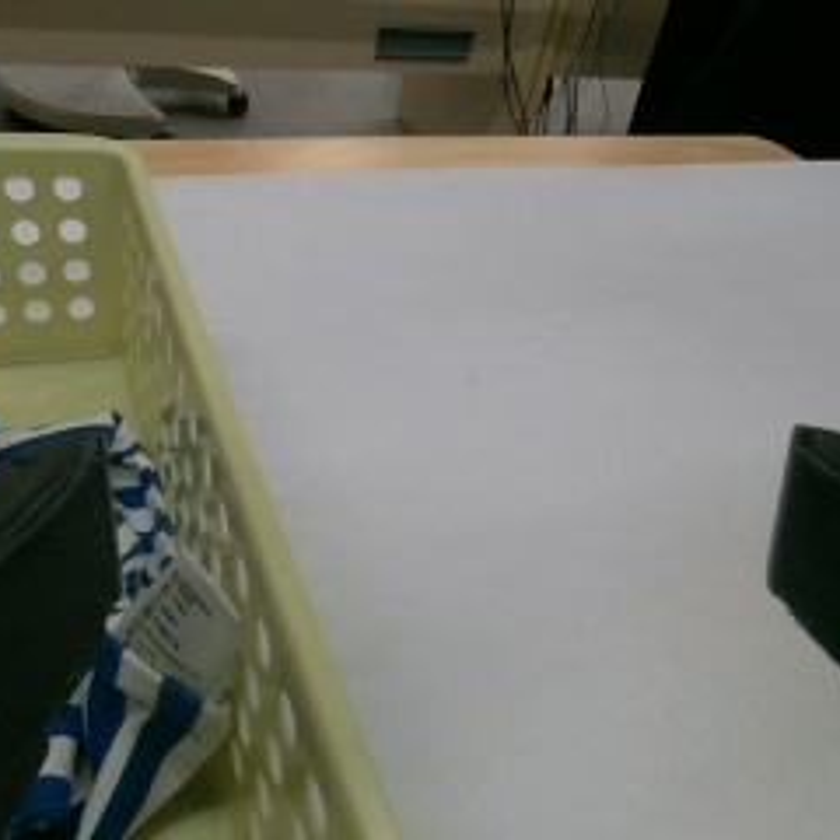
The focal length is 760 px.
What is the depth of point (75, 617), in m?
0.081
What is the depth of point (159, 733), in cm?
16.2
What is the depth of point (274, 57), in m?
1.422
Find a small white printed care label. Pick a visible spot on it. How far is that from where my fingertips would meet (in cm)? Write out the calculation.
Where the fingertips would meet: pixel (426, 470), depth ≈ 11.4 cm
Small white printed care label: pixel (183, 617), depth ≈ 15.8 cm
Forward = object depth - fingertip depth = 15.8 - 11.4 = 4.4 cm
Right of the fingertips ≈ -4.7 cm
Down from the fingertips ≈ 3.4 cm
Straight-line distance = sqrt(forward^2 + right^2 + down^2) = sqrt(4.4^2 + (-4.7)^2 + 3.4^2) = 7.3 cm
